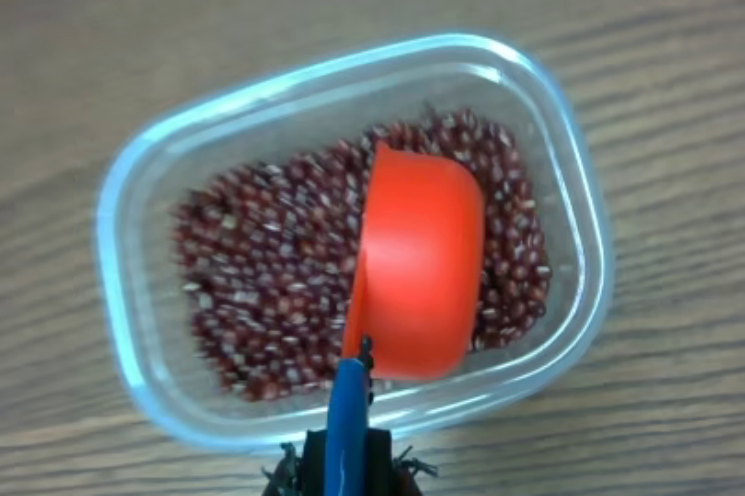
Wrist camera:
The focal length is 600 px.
Hey, how wide's the scoop located at <418, 261> in inches? Return JSON.
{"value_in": 1.1}
How far does the camera sit from the scoop located at <418, 261> in inches? Return JSON.
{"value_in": 5.4}
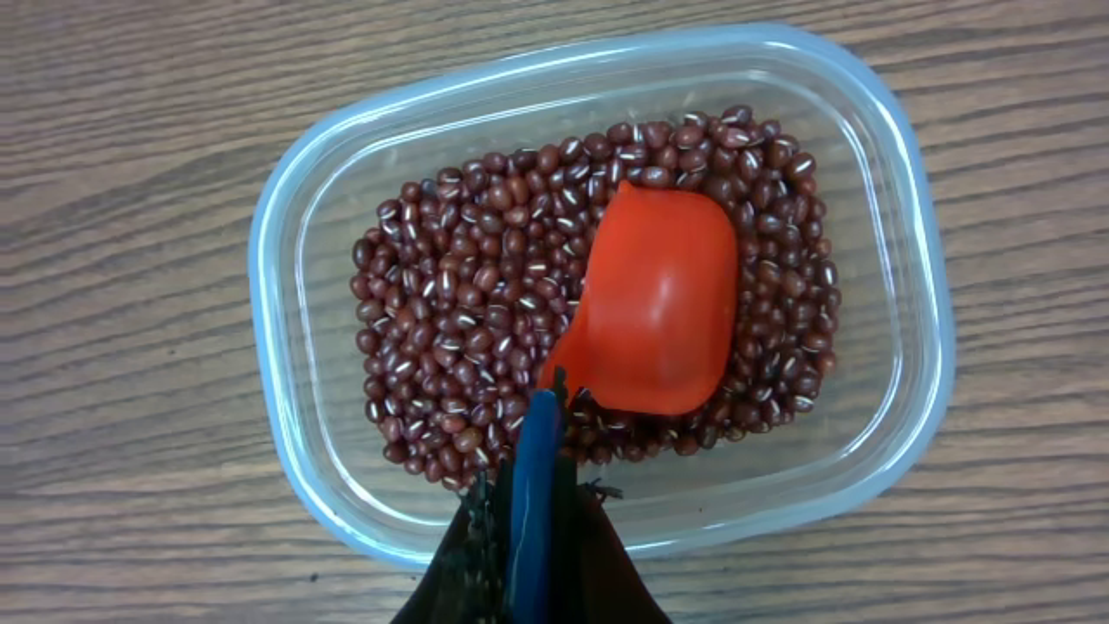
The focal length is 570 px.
How far does the camera sit from the scoop located at <642, 349> in inches? Return JSON.
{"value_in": 5.3}
